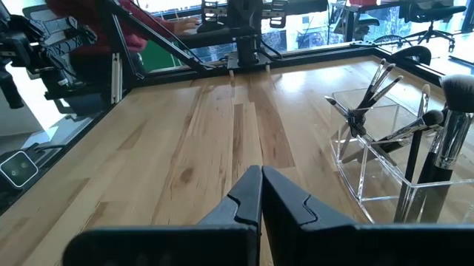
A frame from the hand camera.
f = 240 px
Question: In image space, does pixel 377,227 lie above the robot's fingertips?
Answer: no

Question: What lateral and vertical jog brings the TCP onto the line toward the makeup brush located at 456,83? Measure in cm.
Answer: right: 14.5 cm; up: 2.8 cm

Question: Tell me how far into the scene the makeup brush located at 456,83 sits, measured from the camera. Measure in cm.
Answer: ~17.3 cm

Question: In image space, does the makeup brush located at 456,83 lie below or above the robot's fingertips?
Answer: above

